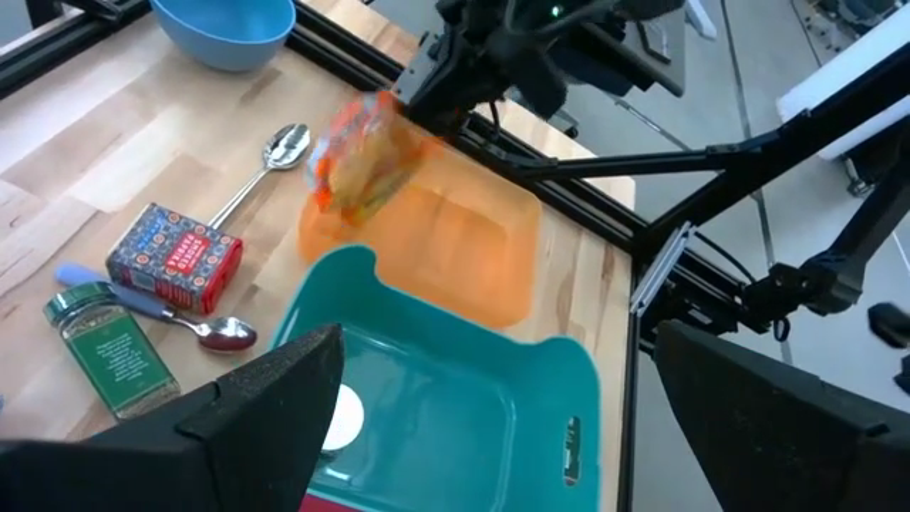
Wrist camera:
Query: Vertically, in the tool's frame, how far is it from the tool tip's line to the snack bag at (374,148)?
Result: 1.2 cm up.
Query: hmm, the snack bag at (374,148)... left of my hand or right?
Result: Left, that's it.
Query: Would a 13 cm advance of the TCP along its approach vector fall short of the snack bag at (374,148)? True or false?
Result: True
